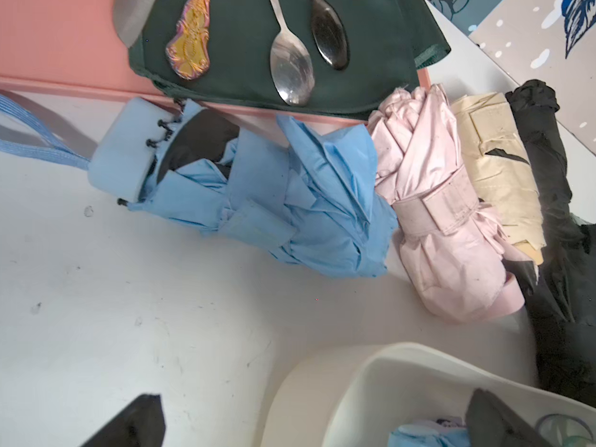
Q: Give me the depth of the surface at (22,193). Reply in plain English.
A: Measured from the camera, the surface at (22,193) is 16.6 centimetres away.
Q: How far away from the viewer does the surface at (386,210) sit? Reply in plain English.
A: The camera is separated from the surface at (386,210) by 20.2 centimetres.
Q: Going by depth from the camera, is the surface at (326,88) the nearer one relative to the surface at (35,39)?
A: No.
